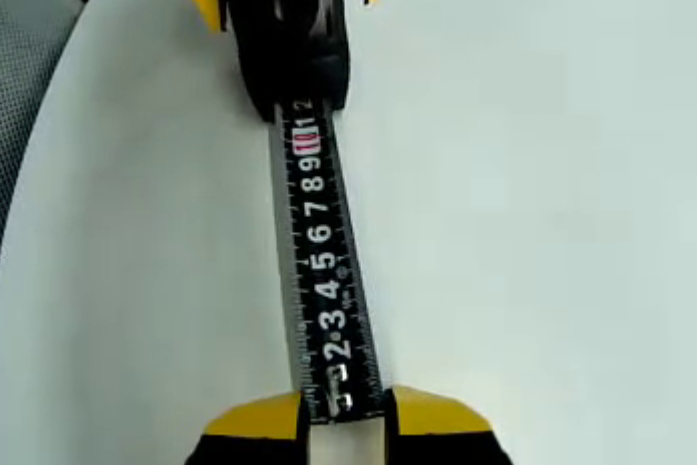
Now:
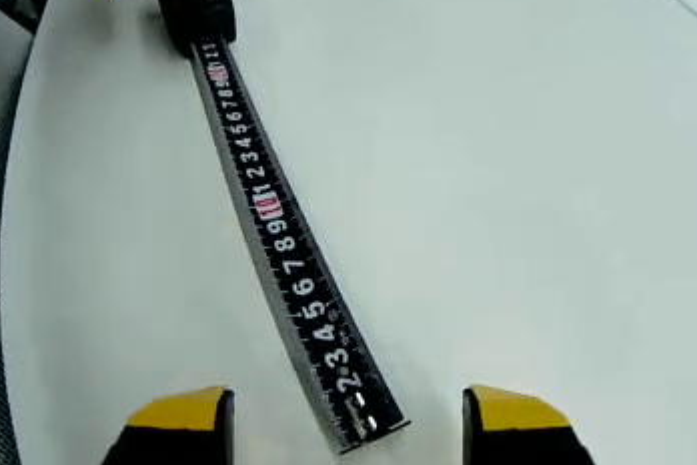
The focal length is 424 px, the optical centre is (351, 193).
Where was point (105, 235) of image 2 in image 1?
[112, 380]
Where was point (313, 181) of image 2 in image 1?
hidden
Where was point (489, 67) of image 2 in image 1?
[667, 248]
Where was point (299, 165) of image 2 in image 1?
[400, 372]
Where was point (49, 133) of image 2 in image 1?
[61, 173]
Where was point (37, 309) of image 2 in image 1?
[24, 433]
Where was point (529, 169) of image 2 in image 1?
[671, 420]
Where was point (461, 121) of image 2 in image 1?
[622, 338]
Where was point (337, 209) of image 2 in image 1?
hidden
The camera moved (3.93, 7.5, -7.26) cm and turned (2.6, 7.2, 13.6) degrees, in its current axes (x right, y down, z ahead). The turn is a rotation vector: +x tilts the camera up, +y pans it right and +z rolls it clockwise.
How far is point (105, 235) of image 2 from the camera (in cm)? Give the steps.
Same point in image 1: (112, 380)
Lens distortion: too large to triangulate
Estimated depth ≈ 18.6 cm
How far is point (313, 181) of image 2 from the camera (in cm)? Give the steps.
Same point in image 1: hidden, so can't triangulate
Estimated depth ≈ 19.7 cm
